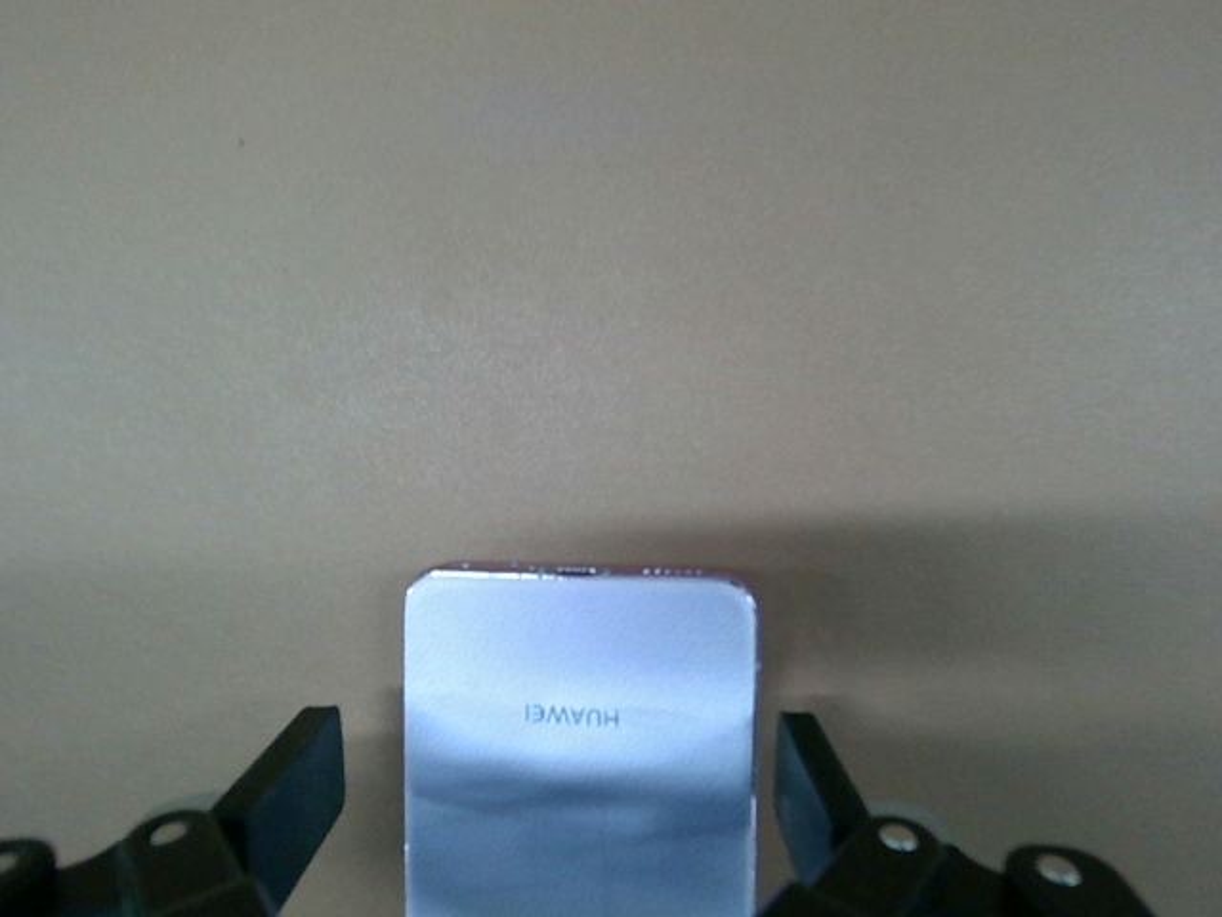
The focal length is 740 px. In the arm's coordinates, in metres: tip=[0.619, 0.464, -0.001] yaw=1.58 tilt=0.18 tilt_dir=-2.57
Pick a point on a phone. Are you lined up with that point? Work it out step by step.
Phone: pixel (579, 746)
Where the gripper would land: (567, 730)
Offset right in the picture ≈ 0.005 m
Offset up in the picture ≈ 0.003 m
Picture right, in the arm's axes = (cos(yaw), sin(yaw)) = (cos(1.58), sin(1.58)) = (-0.009, 1.000)
Picture up, in the arm's axes = (-sin(yaw), cos(yaw)) = (-1.000, -0.009)
Move = offset right * picture right + offset up * picture up = 0.005 * (-0.009, 1.000) + 0.003 * (-1.000, -0.009) = (-0.003, 0.005) m
Goal = tip + move = (0.619, 0.464) + (-0.003, 0.005) = (0.616, 0.469) m
Length of the move = sqrt((-0.003)^2 + 0.005^2) = 0.006 m
Lined up (within 0.02 m)? 0.006 < 0.02, so yes
